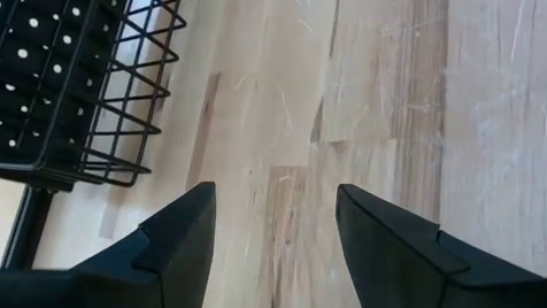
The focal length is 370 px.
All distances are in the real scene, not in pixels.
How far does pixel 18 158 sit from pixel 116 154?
0.224ft

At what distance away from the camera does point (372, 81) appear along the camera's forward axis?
0.183 metres

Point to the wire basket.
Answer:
[102,76]

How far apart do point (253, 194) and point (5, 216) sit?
32.7 centimetres

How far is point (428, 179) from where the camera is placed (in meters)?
0.157

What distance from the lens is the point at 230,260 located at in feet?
0.660

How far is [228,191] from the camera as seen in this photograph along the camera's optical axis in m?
0.216

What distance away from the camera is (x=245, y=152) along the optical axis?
0.710 ft

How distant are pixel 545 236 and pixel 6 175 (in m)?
0.295

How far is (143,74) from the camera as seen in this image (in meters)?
0.289

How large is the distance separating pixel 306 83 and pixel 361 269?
132 mm

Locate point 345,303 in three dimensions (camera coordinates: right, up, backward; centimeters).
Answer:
(3.0, -6.3, -16.1)

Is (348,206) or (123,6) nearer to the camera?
(348,206)

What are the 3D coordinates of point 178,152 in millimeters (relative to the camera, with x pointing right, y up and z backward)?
(-65, 1, -251)

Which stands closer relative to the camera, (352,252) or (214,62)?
(352,252)

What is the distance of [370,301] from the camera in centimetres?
8.8

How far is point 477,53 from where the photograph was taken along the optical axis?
15.9cm

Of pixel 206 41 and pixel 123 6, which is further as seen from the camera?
pixel 123 6
